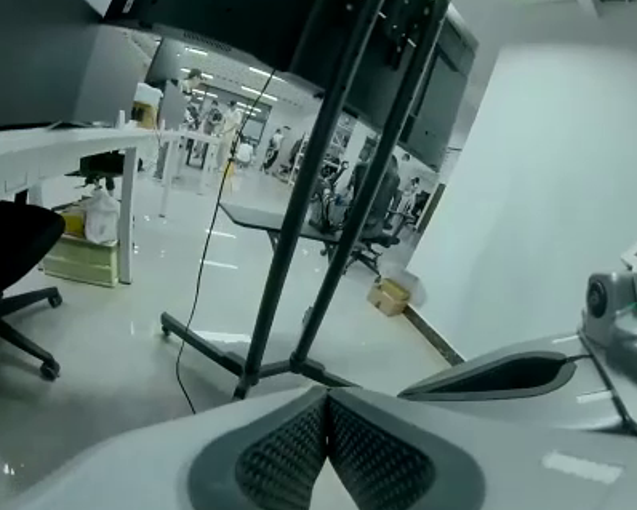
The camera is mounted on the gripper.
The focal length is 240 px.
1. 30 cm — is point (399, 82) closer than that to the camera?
No.
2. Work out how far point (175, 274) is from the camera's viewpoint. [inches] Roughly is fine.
51 in.
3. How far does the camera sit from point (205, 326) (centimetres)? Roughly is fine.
102 cm.
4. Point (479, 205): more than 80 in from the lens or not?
No.
